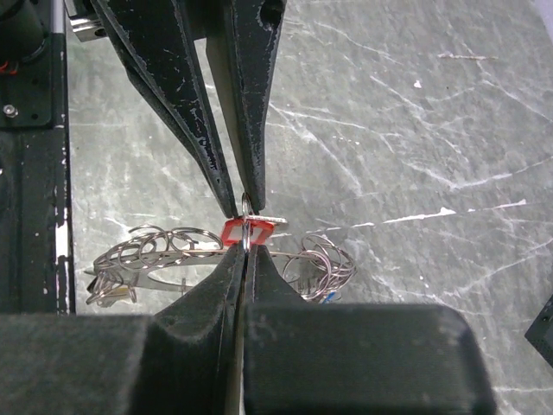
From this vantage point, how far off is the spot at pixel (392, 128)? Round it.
Roughly 19 inches
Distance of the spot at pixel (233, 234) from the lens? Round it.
Roughly 6 inches
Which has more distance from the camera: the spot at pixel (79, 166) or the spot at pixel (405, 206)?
The spot at pixel (405, 206)
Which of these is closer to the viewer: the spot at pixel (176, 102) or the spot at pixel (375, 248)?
The spot at pixel (176, 102)
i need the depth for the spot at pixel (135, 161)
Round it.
Roughly 15 inches
